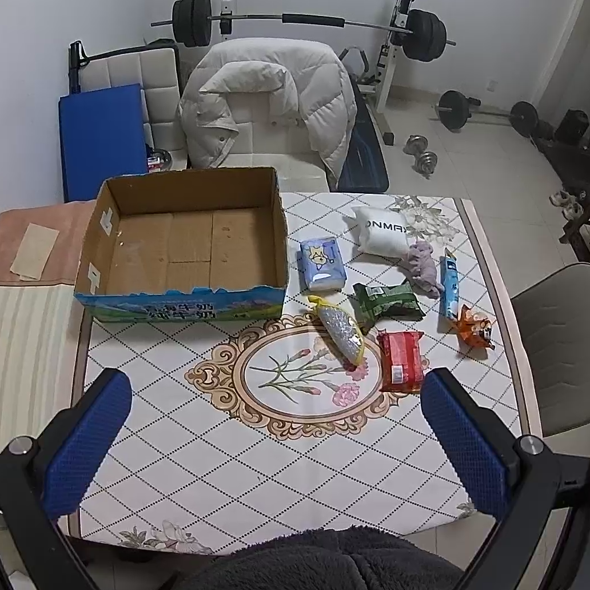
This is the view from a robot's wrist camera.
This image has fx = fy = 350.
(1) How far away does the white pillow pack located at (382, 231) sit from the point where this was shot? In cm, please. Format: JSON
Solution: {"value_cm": 62.0}
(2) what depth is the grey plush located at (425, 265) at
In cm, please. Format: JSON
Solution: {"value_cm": 60.9}
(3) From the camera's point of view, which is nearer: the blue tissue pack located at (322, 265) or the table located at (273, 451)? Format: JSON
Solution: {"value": "table"}
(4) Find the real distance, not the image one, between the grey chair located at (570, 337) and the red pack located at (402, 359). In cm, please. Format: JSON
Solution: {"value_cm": 48.1}
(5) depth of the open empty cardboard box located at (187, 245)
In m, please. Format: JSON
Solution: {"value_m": 0.642}
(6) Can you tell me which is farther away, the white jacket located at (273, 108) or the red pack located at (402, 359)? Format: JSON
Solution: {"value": "white jacket"}
